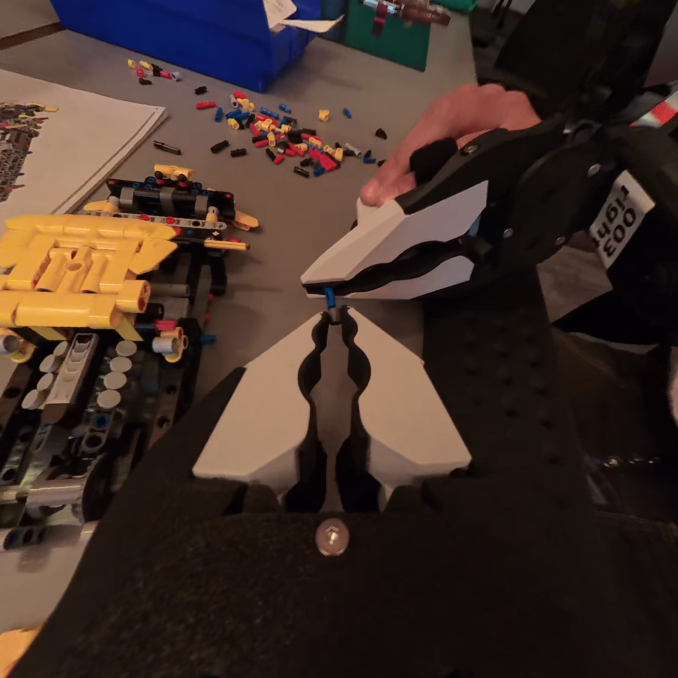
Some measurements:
The image puts the spot at <305, 191> at a depth of 281mm.
The spot at <393, 564> has a depth from the camera of 46mm.
The scene depth at the spot at <618, 138> is 129mm.
